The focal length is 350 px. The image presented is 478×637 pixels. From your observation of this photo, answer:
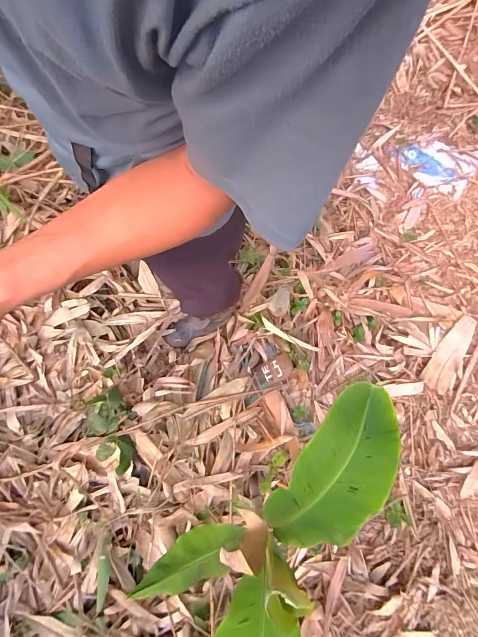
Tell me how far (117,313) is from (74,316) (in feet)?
0.46

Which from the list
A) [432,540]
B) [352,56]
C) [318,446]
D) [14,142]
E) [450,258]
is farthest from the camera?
[14,142]

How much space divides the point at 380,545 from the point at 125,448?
2.818 ft

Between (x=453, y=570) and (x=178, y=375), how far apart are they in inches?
42.57

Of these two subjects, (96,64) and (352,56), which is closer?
(352,56)

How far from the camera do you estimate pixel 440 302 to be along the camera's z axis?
1350 mm

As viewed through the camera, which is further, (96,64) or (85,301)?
(85,301)

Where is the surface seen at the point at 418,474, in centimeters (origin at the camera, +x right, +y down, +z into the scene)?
(59.8, 51.9, 116.7)

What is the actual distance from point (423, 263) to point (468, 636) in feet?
4.07

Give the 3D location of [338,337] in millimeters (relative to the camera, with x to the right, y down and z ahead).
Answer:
(363, 69, 1276)

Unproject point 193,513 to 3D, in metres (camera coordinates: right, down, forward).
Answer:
(-0.145, 0.613, 1.104)

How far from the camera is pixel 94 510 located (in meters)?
1.14

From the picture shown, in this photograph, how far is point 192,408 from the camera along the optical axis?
110.7 centimetres

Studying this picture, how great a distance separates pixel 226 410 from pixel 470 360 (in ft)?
2.99

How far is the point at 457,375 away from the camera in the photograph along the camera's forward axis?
1268 millimetres

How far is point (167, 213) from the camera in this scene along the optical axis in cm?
32.9

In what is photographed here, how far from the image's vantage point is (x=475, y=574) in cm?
112.4

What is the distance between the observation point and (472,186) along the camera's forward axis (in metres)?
1.45

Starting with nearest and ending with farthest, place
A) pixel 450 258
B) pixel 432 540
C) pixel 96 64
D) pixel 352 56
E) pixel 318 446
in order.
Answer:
pixel 352 56 → pixel 96 64 → pixel 318 446 → pixel 432 540 → pixel 450 258

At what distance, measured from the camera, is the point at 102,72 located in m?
0.19

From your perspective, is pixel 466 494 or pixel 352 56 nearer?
pixel 352 56

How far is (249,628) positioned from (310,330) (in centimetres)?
88.2

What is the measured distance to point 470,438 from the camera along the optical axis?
4.031 ft
